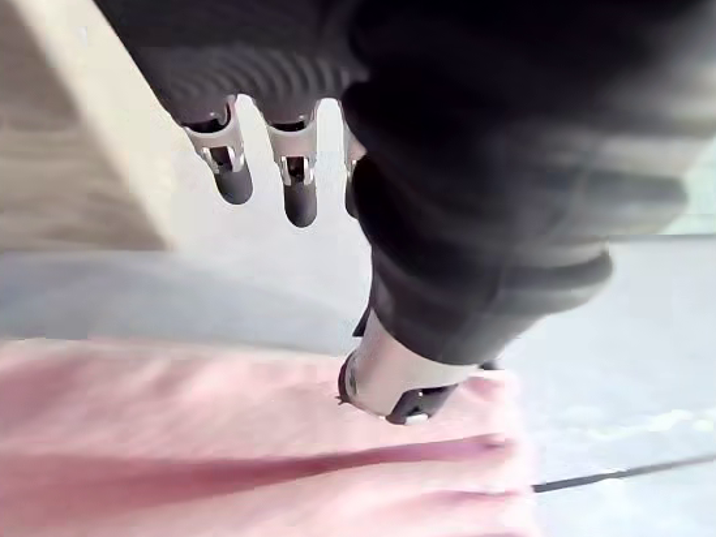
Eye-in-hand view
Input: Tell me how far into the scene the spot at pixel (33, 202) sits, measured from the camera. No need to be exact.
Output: approximately 24 centimeters
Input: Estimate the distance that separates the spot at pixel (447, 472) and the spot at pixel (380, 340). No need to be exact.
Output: approximately 19 centimeters
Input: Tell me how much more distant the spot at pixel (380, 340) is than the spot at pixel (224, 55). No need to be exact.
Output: approximately 2 centimeters
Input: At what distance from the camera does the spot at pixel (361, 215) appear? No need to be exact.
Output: approximately 7 centimeters
